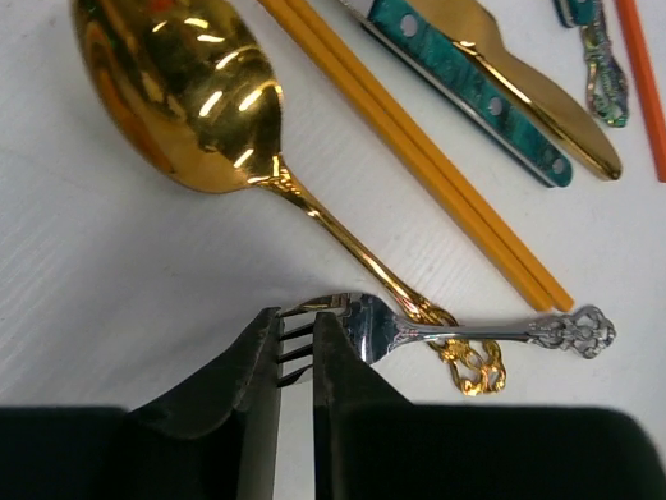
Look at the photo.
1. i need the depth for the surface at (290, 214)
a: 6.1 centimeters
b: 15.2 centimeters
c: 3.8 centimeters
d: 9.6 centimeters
b: 15.2 centimeters
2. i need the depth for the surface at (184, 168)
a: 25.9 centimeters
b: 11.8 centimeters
b: 11.8 centimeters
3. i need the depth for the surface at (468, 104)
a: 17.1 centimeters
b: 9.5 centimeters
a: 17.1 centimeters
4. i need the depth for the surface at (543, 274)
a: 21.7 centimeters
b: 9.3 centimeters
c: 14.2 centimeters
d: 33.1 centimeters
a: 21.7 centimeters
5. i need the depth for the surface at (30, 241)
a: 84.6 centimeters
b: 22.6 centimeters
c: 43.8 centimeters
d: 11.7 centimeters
d: 11.7 centimeters
